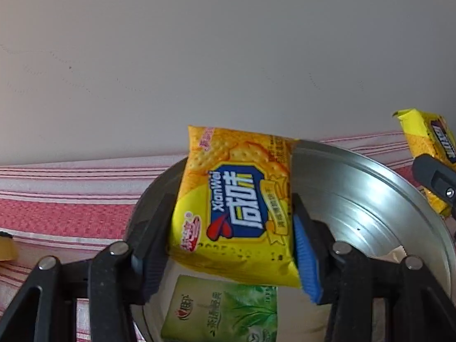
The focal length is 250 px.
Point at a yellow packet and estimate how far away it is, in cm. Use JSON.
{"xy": [232, 223], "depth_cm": 8.3}
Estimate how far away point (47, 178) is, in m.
0.272
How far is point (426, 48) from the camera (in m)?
0.378
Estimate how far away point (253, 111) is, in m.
0.358
